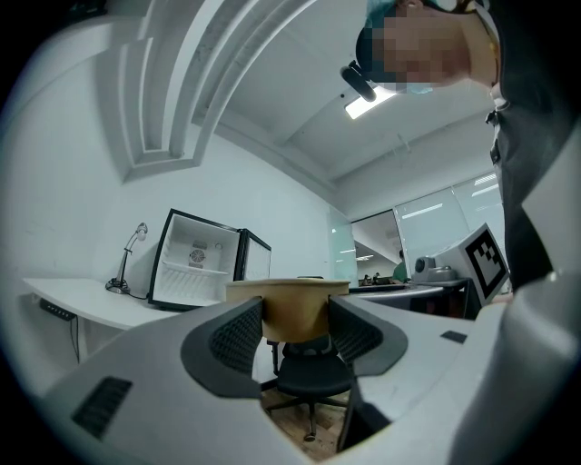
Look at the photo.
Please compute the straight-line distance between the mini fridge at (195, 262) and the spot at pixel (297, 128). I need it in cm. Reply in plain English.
Looks like 222 cm.
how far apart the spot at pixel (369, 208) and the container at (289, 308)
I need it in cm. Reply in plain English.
Best guess: 292 cm.
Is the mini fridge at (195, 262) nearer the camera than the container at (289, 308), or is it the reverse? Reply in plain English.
It's the container.
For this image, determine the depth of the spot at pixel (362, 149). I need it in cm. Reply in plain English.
Depth: 227 cm.
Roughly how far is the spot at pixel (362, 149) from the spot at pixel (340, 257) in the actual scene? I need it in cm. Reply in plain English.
Roughly 212 cm.
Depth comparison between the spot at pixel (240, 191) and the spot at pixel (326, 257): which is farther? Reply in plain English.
The spot at pixel (326, 257) lies farther out.
